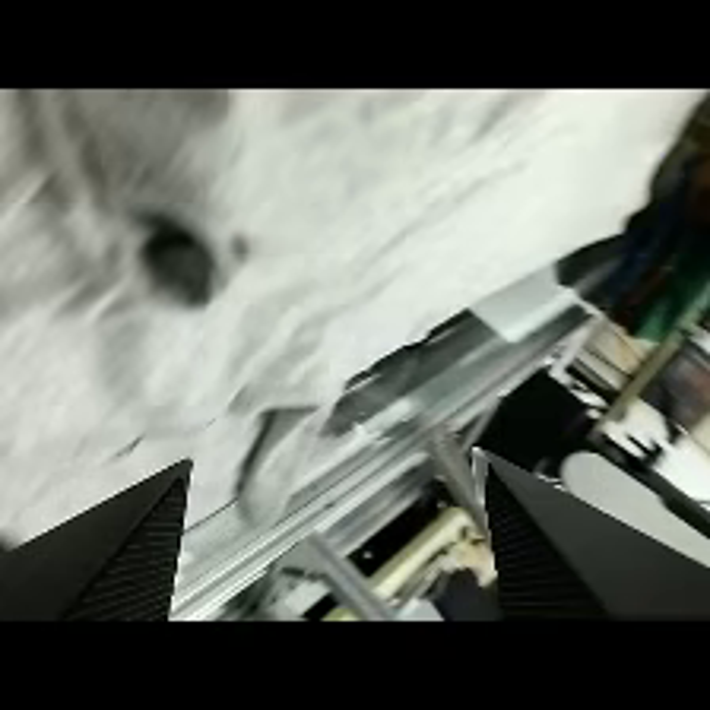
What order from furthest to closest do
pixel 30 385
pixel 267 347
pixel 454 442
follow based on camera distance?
1. pixel 454 442
2. pixel 267 347
3. pixel 30 385

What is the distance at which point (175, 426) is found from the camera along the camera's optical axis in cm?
34.9

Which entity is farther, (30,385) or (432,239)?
(432,239)

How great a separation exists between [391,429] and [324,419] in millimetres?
138

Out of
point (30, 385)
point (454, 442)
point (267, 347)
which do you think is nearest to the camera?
point (30, 385)

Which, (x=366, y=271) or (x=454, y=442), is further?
(x=454, y=442)

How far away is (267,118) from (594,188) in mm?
378

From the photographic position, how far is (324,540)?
582 mm

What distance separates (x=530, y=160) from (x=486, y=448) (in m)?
0.463

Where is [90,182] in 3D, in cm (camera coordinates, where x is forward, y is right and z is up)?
(21.2, -6.7, 5.2)

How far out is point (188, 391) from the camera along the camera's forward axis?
0.335 m

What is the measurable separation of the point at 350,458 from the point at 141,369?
31.4 centimetres

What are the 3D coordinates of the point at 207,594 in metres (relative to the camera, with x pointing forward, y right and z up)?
(0.532, -0.086, -0.159)

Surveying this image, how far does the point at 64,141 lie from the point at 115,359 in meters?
0.101

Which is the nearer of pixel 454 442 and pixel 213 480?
pixel 213 480

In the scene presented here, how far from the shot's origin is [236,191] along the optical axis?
0.261 meters

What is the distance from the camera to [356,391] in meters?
0.524

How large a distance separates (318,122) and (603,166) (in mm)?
339

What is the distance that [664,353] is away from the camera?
2.945 meters

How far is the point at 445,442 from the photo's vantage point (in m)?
0.691

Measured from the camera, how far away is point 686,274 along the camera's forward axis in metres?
0.876

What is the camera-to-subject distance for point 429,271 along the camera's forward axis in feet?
1.431

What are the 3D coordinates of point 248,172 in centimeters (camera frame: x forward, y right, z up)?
(25.9, -2.8, 6.6)
